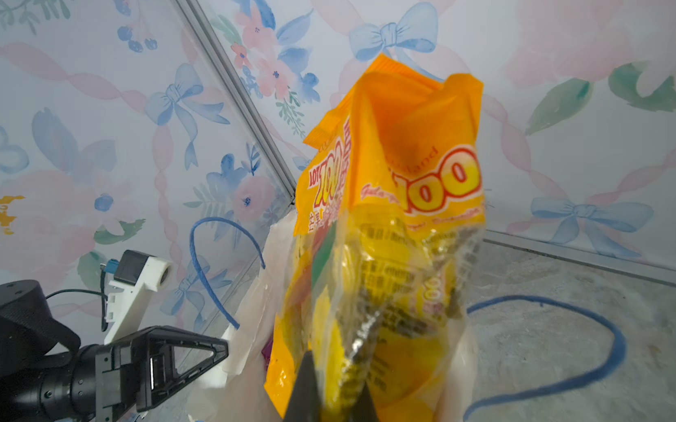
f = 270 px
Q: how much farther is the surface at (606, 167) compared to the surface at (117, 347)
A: My estimate is 15.7 cm.
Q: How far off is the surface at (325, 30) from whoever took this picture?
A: The depth is 46.7 cm.
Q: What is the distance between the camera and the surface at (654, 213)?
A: Estimated at 41.2 cm.
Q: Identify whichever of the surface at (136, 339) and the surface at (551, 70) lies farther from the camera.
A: The surface at (551, 70) is deeper.
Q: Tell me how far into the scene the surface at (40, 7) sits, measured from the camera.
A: The depth is 39.6 cm.
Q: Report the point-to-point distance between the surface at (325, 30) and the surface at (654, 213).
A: 56.7 cm or so.
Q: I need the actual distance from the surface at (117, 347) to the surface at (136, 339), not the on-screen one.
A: Just about 1.5 cm.
